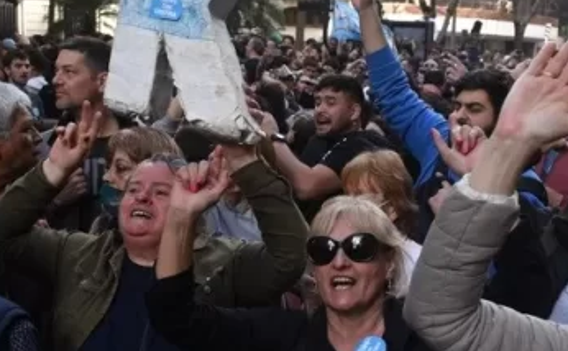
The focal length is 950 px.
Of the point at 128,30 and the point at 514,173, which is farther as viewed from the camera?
the point at 128,30

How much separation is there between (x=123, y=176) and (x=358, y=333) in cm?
136

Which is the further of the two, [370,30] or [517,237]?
[370,30]

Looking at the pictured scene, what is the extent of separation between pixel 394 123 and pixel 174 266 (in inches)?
94.2

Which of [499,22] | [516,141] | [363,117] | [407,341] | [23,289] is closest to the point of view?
[516,141]

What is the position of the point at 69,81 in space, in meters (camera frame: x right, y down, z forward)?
(-1.04, -0.46, 4.67)

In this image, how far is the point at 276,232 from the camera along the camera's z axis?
2.98 metres

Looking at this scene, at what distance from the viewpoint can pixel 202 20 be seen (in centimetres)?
373

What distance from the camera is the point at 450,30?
37343 mm

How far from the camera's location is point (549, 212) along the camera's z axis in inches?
152

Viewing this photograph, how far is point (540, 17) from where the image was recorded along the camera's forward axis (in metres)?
58.0

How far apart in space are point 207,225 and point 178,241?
1.09 m

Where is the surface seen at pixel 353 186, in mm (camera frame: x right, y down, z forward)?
(277, 44, 3765)

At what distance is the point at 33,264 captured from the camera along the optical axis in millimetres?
3109

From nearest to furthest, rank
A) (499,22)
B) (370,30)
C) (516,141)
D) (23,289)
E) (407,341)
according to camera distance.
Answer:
(516,141), (407,341), (23,289), (370,30), (499,22)

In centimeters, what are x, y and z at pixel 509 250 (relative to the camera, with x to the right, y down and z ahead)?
(80, 26, 332)

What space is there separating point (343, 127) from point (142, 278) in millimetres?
2766

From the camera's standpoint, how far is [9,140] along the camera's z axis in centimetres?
368

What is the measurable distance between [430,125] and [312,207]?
74cm

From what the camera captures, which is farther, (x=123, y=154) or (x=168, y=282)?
(x=123, y=154)

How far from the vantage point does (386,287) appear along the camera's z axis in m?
2.76

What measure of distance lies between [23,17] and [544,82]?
4201 centimetres

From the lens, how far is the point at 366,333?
2.58 metres
